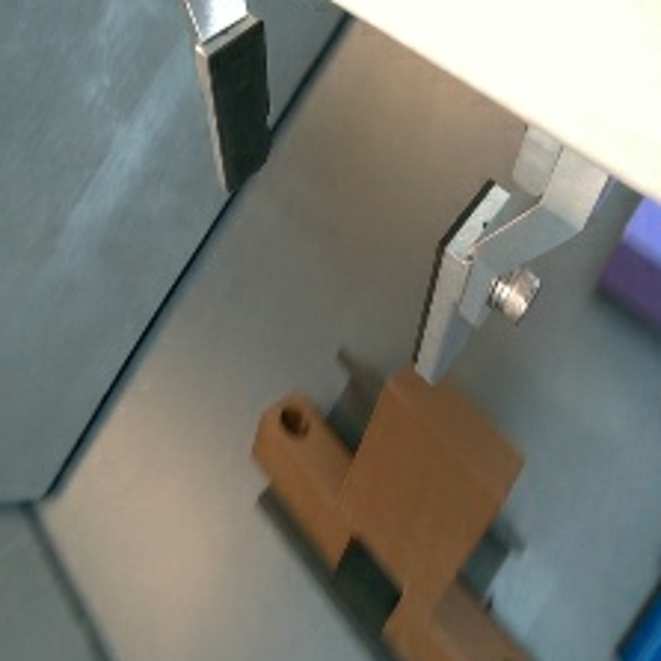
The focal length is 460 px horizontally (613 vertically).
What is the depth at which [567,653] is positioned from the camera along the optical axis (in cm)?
24.8

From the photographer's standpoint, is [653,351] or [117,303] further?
[117,303]

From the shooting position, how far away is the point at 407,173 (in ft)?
1.08

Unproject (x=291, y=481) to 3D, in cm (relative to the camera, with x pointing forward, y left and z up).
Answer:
(26.4, 2.2, -6.5)

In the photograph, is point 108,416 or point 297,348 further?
point 108,416

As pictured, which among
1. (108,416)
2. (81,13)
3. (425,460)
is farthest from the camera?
(108,416)

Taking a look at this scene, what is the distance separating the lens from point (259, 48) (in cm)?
14.4

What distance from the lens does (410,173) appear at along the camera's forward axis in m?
0.33

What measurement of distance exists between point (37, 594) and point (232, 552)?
0.15 metres

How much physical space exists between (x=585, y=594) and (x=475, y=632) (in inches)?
2.72

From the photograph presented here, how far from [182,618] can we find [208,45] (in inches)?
10.99

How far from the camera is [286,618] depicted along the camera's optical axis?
0.947ft

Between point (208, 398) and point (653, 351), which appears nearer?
point (653, 351)

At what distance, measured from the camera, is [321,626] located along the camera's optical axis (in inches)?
11.10

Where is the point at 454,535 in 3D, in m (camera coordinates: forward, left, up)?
(0.203, -0.054, -0.067)

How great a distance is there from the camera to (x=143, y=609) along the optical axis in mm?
314

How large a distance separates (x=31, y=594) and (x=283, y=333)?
0.23m

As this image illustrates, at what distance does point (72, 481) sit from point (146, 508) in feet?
0.24

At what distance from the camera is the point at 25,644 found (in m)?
0.30

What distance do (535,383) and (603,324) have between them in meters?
0.05

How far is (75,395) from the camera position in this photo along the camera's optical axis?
34.3cm

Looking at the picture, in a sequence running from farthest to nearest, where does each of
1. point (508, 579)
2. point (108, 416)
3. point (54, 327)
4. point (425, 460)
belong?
point (108, 416)
point (54, 327)
point (508, 579)
point (425, 460)

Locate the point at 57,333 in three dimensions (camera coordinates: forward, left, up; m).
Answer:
(0.333, 0.204, -0.002)
